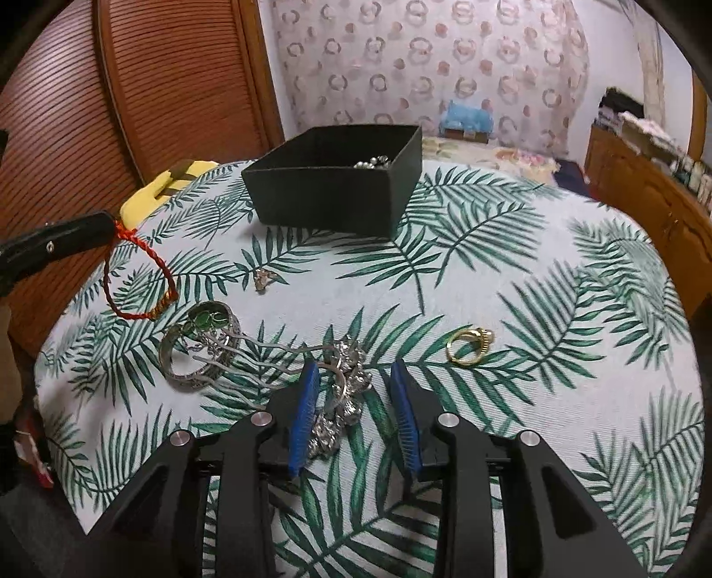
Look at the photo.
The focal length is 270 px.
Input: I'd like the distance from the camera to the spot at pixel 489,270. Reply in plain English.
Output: Close to 16.9 cm.
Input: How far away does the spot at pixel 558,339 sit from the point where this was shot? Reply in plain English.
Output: Estimated at 12.7 cm.
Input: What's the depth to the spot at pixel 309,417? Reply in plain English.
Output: 8.9 cm from the camera.
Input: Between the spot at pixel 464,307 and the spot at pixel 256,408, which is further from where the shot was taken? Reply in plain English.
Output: The spot at pixel 464,307 is the more distant one.
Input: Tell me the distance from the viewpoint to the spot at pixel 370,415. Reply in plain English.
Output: About 12.0 cm.
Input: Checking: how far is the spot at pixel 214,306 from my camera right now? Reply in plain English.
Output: Maybe 16.9 cm.
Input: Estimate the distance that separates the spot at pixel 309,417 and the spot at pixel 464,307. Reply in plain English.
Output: About 10.9 cm, straight-line.
